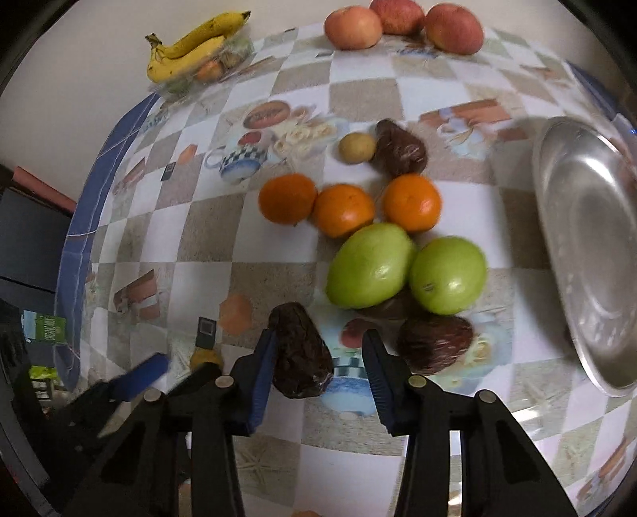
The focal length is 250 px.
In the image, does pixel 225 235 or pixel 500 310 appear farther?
pixel 225 235

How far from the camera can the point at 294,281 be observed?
15.9cm

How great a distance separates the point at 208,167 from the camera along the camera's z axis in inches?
8.28

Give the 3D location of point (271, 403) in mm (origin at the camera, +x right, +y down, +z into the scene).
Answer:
(-30, 86, 144)

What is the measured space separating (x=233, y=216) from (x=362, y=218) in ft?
0.36

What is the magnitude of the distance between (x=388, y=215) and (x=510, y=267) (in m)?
0.09

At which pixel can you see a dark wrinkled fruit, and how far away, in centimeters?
(301, 350), 11.9 centimeters

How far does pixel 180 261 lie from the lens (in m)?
0.19

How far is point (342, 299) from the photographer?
124mm

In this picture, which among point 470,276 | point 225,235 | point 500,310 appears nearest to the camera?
point 470,276

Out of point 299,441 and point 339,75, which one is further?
point 339,75

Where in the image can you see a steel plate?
(589, 247)

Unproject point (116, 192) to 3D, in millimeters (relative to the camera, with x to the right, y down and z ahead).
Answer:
(-320, -130, 274)

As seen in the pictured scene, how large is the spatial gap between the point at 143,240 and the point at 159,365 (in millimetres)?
146

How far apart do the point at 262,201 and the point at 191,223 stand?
9.7cm

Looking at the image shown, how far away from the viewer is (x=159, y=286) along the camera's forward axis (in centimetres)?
19.5

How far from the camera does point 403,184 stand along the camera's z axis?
0.12 m

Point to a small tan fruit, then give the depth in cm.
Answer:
(357,148), 14.7 cm

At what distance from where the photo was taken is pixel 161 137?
0.26 meters

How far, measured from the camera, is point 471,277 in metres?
0.10
